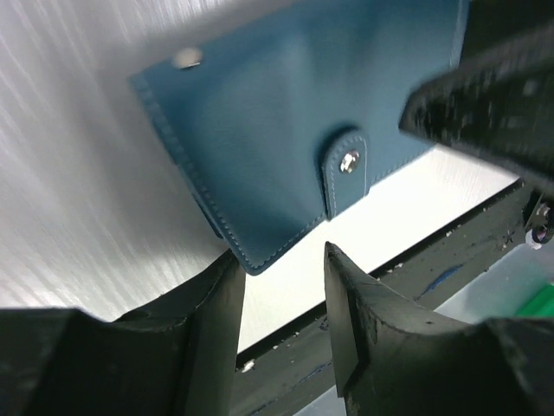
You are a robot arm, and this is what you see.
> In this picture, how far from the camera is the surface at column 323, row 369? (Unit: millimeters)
The surface at column 323, row 369 sits about 271 mm away.
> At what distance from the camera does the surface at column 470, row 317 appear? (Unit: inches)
It's about 18.7 in away.
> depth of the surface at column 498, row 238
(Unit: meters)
Depth: 0.343 m.
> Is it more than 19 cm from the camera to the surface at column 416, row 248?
Yes.
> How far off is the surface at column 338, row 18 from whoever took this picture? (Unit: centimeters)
About 9.4 cm from the camera.
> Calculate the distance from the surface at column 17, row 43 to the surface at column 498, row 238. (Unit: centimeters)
I get 39.5 cm.
